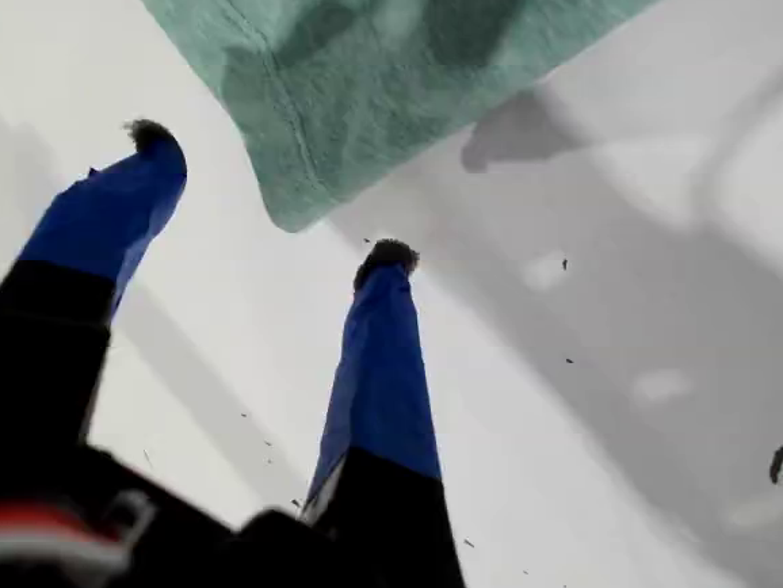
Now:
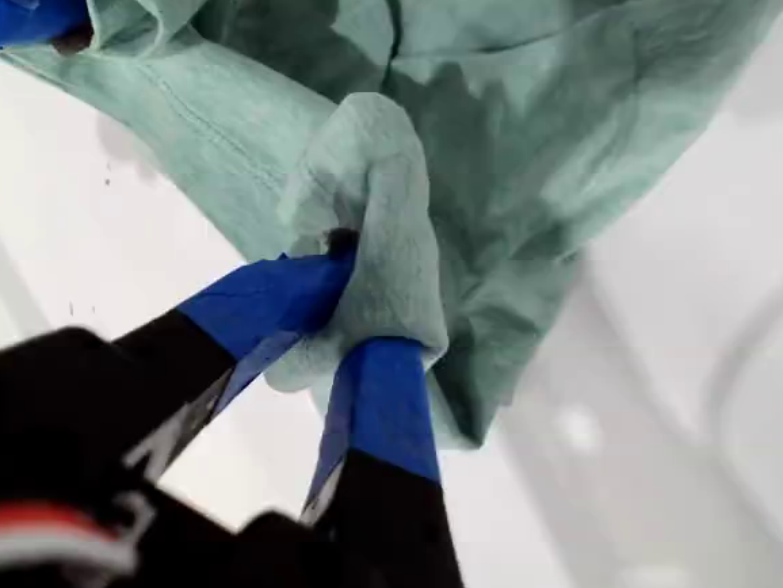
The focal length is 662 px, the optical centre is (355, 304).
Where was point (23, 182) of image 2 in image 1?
out of view
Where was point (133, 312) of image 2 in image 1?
out of view
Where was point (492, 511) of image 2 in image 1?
[651, 148]
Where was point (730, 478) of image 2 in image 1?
out of view
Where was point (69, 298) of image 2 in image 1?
out of view
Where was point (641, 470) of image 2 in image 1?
out of view
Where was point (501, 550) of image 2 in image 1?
[659, 218]
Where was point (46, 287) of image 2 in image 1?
out of view
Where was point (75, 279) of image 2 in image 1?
out of view
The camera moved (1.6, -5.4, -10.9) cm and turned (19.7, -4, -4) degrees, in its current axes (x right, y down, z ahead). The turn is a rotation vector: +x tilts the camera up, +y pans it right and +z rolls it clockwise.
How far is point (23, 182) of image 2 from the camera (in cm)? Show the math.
In image 1: out of view, so can't triangulate
Estimated depth ≈ 36.3 cm
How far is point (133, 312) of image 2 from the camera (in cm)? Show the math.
In image 1: out of view, so can't triangulate
Estimated depth ≈ 33.5 cm
